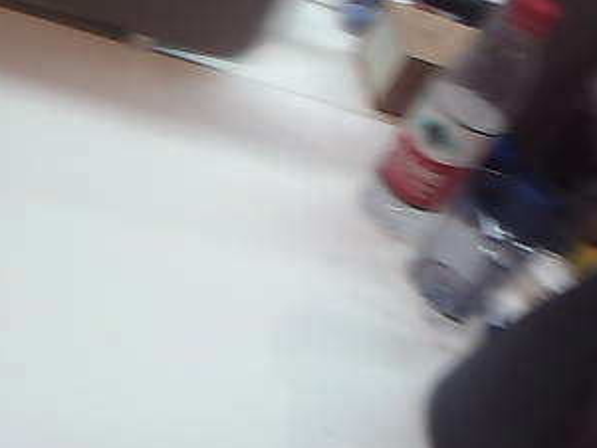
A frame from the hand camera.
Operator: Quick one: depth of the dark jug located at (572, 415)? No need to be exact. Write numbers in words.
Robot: fifty-nine centimetres
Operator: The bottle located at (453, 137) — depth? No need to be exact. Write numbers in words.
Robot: seventy-six centimetres
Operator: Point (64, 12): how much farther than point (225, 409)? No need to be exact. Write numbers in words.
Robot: twenty-one centimetres
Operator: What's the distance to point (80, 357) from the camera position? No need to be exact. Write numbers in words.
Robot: fifty-seven centimetres
